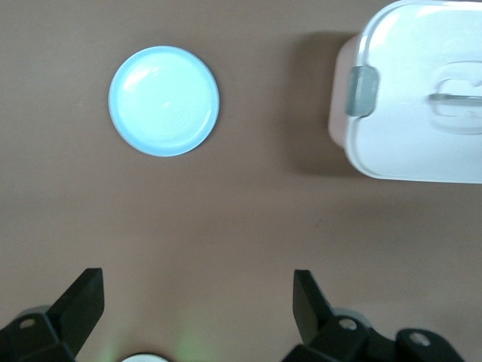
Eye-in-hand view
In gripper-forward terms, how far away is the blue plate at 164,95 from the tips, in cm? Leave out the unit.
40.7
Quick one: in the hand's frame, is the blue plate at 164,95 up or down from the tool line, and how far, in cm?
up by 14.8
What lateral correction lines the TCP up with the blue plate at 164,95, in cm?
left by 8.3
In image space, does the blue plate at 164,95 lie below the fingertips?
no
